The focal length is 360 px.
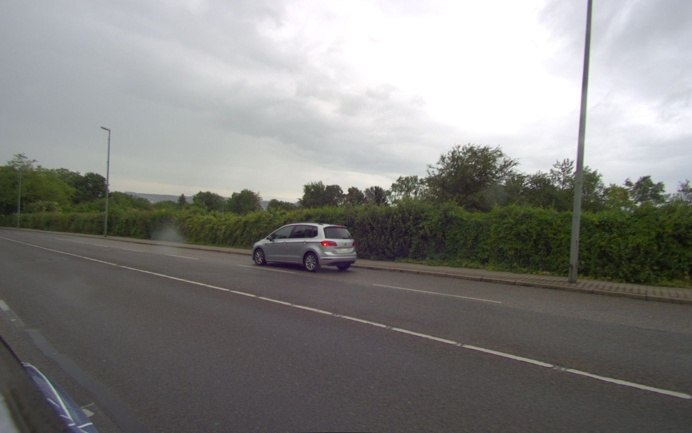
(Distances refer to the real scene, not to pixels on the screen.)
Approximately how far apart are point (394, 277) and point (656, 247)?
6985mm

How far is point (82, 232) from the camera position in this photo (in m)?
43.9

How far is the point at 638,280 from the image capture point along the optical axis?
9.62 m

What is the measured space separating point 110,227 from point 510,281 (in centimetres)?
4094

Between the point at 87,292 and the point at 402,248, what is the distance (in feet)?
35.1

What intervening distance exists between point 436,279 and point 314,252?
3.84m

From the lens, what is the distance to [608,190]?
62317 mm

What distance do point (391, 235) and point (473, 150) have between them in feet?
19.6

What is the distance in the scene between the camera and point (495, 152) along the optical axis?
17433 millimetres

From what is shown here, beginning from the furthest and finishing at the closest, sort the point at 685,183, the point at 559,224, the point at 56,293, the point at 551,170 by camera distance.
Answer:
1. the point at 551,170
2. the point at 685,183
3. the point at 559,224
4. the point at 56,293

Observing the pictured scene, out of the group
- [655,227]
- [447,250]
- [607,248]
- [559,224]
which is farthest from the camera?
[447,250]

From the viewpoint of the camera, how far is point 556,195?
209ft

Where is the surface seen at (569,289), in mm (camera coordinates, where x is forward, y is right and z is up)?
(9067, 5777, -1806)

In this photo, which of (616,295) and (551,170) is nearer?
(616,295)

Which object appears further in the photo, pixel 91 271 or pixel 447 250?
pixel 447 250

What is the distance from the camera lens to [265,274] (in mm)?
10684

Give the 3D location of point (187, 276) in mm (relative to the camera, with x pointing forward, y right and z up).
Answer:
(9899, -4224, -1644)

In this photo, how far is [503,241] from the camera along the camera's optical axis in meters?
12.2

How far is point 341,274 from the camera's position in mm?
11078

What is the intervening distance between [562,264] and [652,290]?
260cm

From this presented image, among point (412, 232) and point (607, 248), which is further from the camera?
point (412, 232)

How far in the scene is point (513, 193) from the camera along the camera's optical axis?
17.1 meters

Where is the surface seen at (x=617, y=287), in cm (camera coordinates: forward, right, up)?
(901, 694, -177)
